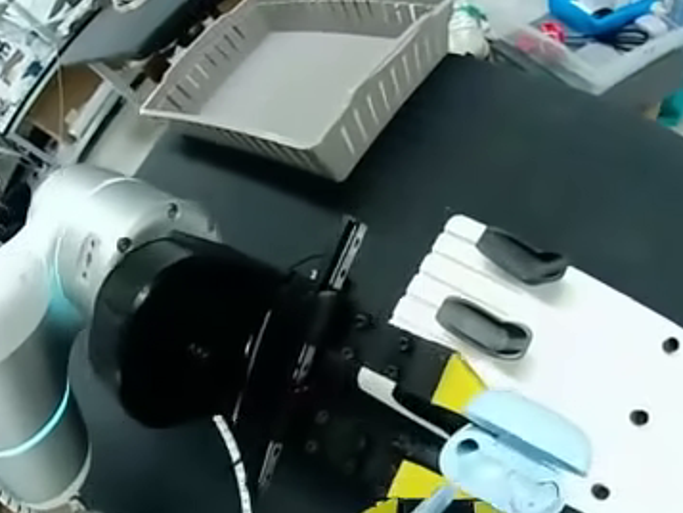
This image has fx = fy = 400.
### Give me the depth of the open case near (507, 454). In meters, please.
roughly 0.118 m

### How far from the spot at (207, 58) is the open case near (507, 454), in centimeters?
roughly 61.4 cm

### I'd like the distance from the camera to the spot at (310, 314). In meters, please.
roughly 0.168 m

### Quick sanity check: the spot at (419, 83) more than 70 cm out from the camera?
no

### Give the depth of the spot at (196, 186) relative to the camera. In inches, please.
roughly 19.0 in

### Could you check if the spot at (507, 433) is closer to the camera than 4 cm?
no

